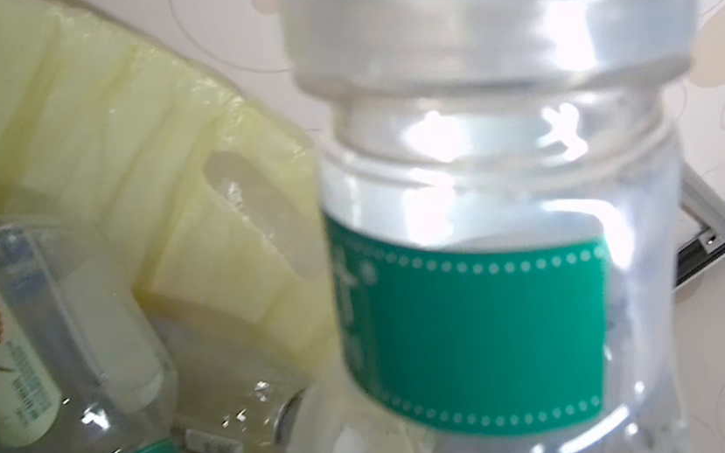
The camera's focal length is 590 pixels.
Question: distance camera point 296,24
Report lengths in mm.
Answer: 93

Question: Point 94,136 from point 301,285, distance, in mm?
Answer: 125

Question: From the camera, how far is point 239,112, in mm?
Answer: 345

Question: Find the distance between point 282,215 and the camera. Report lengths in mm.
Answer: 368

Question: distance camera point 301,285
Report lengths in mm.
Answer: 372

